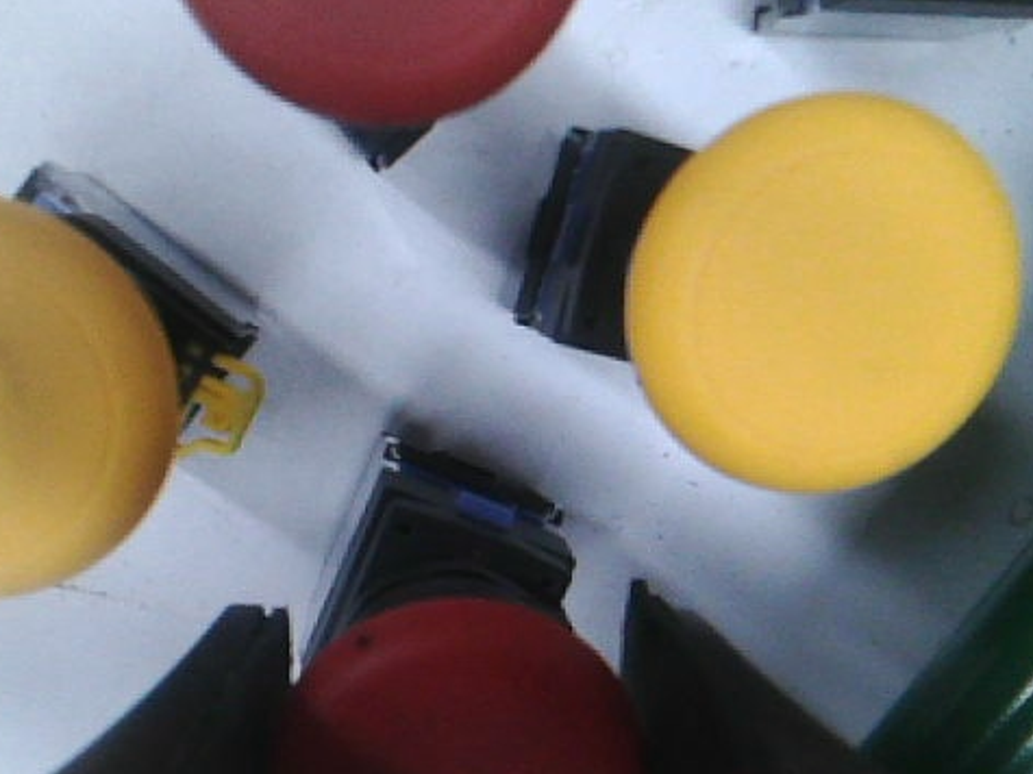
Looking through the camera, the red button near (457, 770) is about 11.0 centimetres away.
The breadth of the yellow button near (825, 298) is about 3.8 centimetres.
